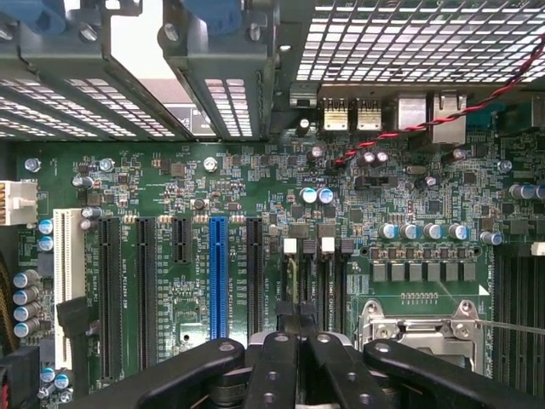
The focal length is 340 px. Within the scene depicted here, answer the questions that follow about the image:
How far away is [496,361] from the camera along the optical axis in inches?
7.66

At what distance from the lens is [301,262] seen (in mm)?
189

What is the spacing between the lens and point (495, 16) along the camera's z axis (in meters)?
0.102

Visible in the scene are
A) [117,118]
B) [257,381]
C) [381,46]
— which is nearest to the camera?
[257,381]

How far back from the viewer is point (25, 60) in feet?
0.275

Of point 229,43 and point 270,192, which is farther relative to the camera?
point 270,192

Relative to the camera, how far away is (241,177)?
19.1 centimetres

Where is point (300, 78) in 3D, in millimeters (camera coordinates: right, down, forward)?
(13, -59, 151)

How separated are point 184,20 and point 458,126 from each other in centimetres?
14.1

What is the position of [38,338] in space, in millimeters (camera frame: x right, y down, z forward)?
(-133, 74, 190)

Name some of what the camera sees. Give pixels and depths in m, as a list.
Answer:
- ram (292,285): 0.189 m
- motherboard (171,183): 0.190 m

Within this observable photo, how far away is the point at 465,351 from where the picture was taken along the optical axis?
19.0 centimetres

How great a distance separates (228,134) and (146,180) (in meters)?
0.057

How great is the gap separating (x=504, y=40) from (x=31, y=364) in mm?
266

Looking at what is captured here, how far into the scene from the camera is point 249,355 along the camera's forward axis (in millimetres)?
102

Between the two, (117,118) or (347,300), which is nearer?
(117,118)

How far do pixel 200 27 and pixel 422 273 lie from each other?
172mm

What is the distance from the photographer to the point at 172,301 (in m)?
0.191
